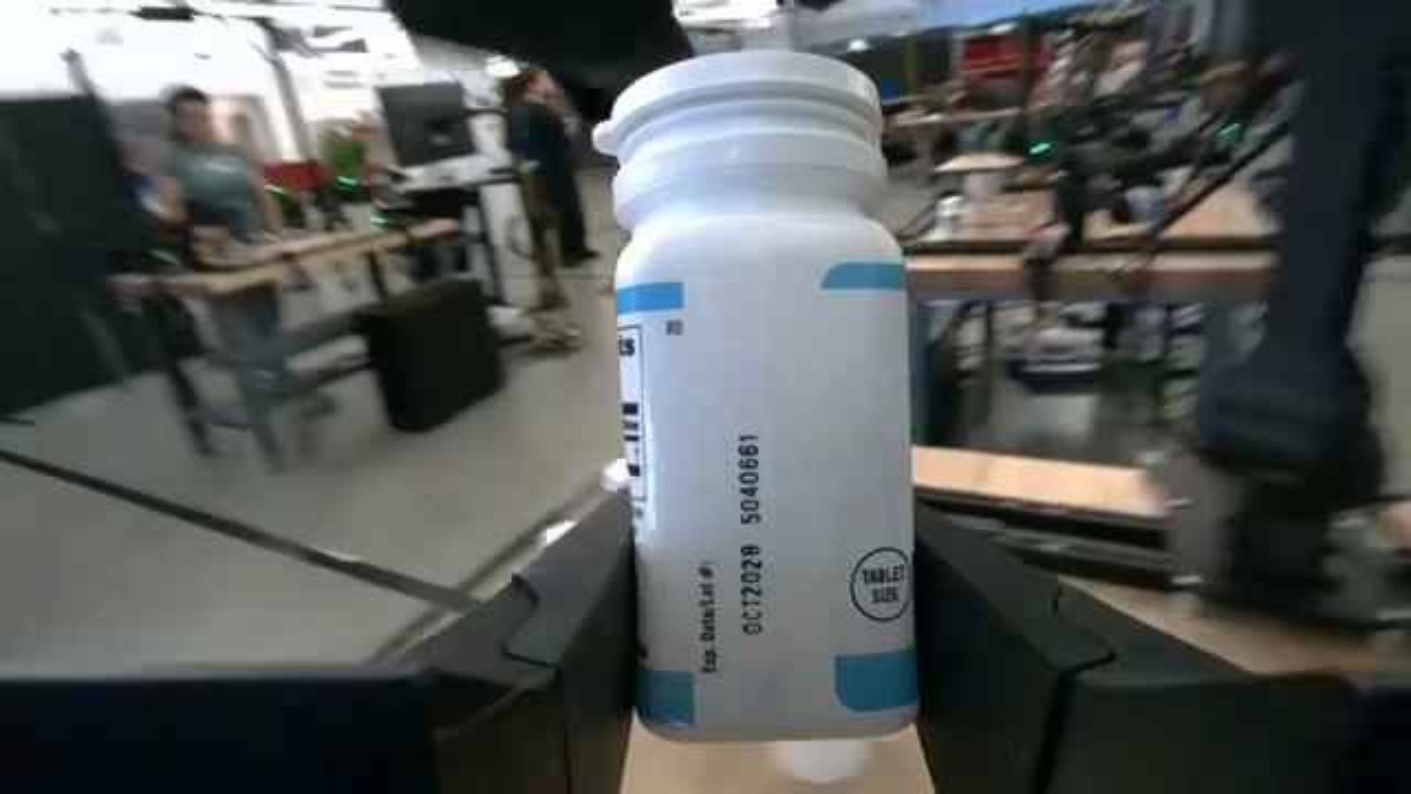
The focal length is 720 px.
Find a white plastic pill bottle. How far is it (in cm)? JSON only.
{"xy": [761, 290], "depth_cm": 8.2}
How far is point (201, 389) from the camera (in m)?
3.617
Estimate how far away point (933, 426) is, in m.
1.823
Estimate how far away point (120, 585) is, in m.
2.380
